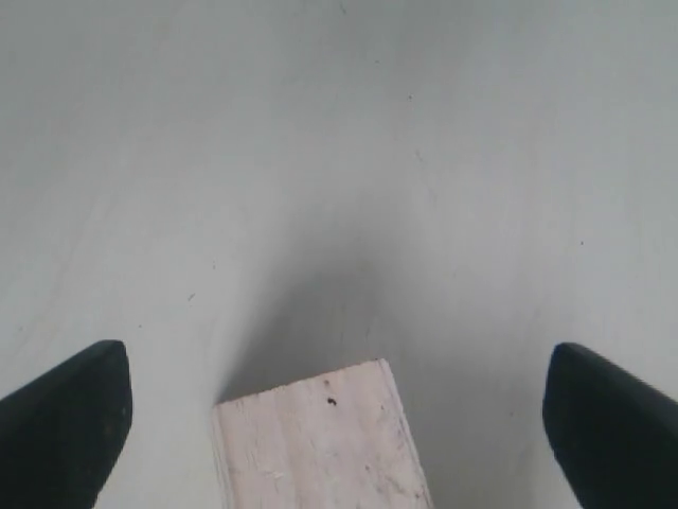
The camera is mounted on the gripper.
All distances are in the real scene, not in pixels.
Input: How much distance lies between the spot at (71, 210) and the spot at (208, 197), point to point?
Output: approx. 6.0 cm
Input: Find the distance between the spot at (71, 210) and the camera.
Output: approx. 23.9 cm
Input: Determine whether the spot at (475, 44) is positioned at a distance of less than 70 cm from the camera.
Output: yes
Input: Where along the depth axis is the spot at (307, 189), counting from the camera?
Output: approx. 27.5 cm
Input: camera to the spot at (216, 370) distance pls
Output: approx. 22.6 cm
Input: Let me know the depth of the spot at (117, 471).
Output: approx. 20.2 cm
